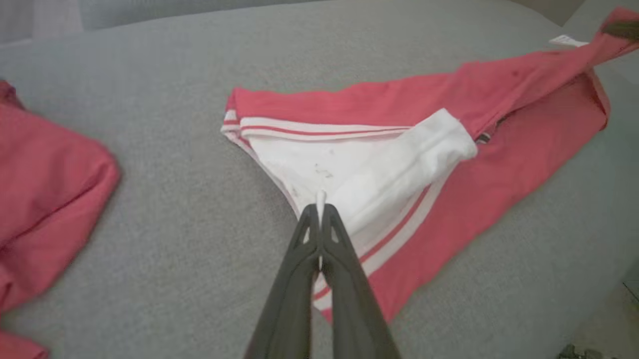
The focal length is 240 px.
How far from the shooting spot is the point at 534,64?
24.0 cm

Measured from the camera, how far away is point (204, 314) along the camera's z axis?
0.135m

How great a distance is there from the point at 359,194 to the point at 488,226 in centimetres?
11.9

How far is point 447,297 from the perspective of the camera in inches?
6.50

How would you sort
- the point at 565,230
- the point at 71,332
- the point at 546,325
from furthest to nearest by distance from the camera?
the point at 565,230 → the point at 546,325 → the point at 71,332

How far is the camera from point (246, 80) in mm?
220

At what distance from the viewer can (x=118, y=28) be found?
245mm

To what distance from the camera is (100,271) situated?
13.5 cm

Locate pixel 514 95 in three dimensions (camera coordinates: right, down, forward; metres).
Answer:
(0.181, -0.089, 0.220)

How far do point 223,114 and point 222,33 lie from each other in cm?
12.4

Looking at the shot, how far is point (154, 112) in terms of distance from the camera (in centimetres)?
19.1

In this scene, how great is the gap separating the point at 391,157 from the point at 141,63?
0.239 metres

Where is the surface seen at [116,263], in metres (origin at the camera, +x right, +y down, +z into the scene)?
(-0.119, 0.042, 0.138)

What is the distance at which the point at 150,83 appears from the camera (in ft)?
0.676

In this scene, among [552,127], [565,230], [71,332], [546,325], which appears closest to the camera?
[71,332]

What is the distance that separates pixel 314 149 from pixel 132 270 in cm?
13.4

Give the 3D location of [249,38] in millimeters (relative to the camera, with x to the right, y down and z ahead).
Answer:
(-75, -163, 256)

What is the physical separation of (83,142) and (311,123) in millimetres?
153

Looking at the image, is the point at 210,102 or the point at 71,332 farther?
the point at 210,102

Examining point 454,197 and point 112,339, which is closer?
point 112,339

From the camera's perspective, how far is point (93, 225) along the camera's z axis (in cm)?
14.3

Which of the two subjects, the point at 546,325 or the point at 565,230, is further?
the point at 565,230

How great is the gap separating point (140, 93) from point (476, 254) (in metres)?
0.299
